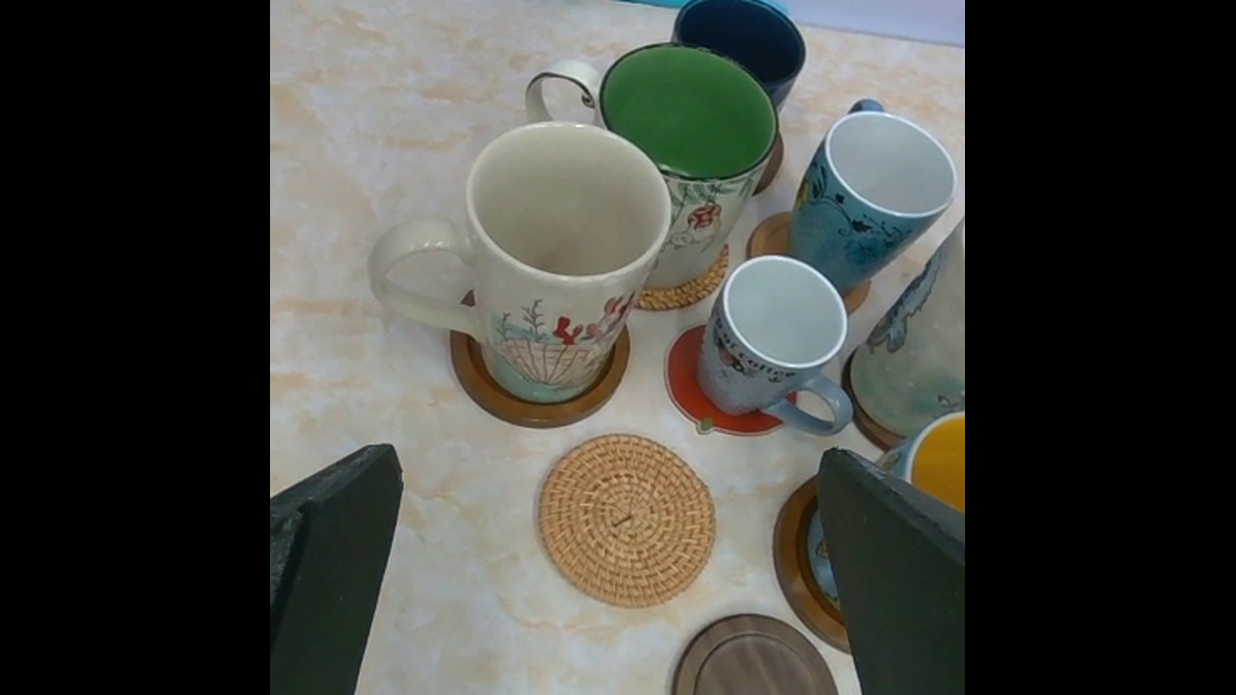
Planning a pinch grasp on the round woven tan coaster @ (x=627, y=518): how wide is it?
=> 0.101 meters
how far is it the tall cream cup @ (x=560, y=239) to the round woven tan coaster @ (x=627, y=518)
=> 0.159 meters
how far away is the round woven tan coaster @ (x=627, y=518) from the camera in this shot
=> 0.410 meters
